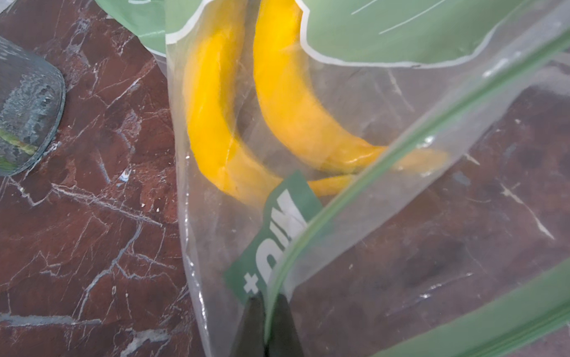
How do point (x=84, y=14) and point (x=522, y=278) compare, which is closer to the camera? point (x=522, y=278)
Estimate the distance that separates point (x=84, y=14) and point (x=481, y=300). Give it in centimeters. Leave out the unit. 42.0
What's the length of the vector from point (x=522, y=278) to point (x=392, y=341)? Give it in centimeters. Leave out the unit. 6.2
